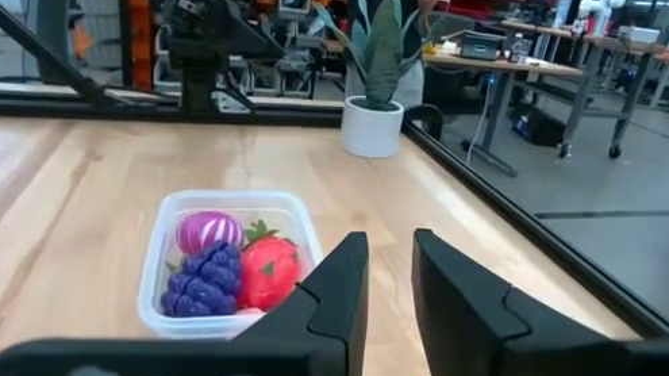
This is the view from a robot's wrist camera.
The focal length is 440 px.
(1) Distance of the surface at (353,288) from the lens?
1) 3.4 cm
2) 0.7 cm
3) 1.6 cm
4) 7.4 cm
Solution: 4
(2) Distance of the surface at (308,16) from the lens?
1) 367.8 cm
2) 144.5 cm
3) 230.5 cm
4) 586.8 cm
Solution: 3
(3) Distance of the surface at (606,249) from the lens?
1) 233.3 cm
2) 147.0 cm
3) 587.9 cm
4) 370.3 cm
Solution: 1
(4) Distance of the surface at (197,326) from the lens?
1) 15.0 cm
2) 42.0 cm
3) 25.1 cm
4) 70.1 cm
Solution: 3
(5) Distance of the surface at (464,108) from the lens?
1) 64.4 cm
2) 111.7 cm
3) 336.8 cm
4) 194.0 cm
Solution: 3
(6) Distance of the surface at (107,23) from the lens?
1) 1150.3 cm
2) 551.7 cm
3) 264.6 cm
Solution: 3
